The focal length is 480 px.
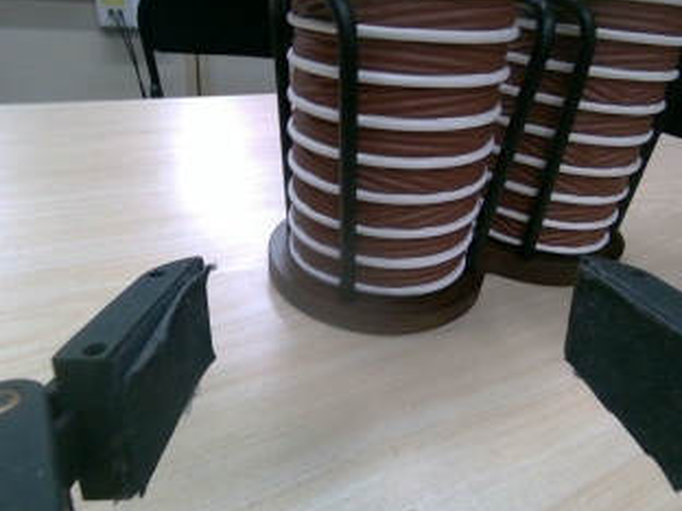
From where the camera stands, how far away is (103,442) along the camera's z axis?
6.7cm

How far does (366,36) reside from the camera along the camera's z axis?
0.149 m

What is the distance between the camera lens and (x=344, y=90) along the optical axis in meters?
0.154

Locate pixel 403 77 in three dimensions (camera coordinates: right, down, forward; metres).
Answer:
(0.020, -0.058, 0.154)

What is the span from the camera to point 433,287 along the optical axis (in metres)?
0.205

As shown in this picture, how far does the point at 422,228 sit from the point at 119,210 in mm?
185

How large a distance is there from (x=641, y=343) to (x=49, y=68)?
1614 millimetres

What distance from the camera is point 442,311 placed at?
0.205 meters

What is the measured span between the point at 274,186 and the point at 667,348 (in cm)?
27.5

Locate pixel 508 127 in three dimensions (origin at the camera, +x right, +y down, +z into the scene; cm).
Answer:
(6.8, -5.2, 19.3)

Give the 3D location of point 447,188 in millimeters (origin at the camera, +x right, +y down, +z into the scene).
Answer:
(41, -26, 182)

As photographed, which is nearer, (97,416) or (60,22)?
(97,416)

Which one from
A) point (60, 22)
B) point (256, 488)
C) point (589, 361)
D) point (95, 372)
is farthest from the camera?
point (60, 22)

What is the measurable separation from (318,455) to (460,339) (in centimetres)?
8.3

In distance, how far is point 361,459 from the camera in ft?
0.494

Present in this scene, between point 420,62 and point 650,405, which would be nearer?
point 650,405

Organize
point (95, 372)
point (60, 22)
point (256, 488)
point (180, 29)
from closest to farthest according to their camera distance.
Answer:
1. point (95, 372)
2. point (256, 488)
3. point (180, 29)
4. point (60, 22)

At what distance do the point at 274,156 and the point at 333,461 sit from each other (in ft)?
0.880

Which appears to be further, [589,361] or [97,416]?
[589,361]

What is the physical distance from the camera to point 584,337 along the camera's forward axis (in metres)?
0.092

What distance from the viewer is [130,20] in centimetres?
131.9

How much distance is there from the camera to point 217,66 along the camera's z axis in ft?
5.059

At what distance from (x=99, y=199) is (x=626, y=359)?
28.8cm
